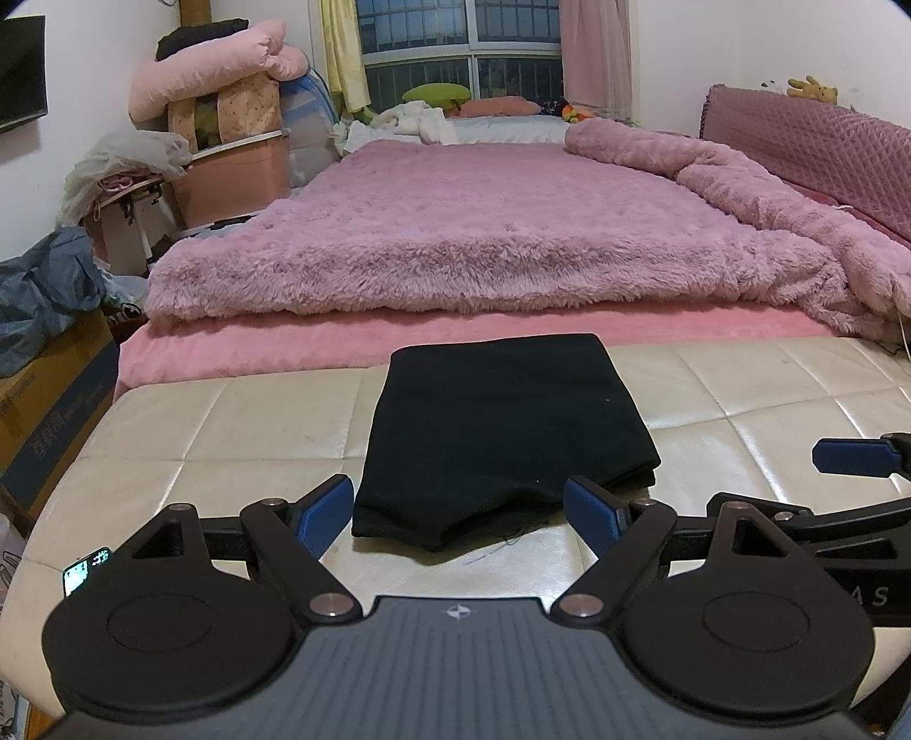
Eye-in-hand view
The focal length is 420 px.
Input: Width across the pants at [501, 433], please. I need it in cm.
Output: 24.1cm
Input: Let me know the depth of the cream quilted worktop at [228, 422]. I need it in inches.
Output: 17.6in
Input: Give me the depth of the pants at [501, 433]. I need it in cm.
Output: 35.6cm
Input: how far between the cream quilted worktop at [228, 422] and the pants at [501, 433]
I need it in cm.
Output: 32.0cm
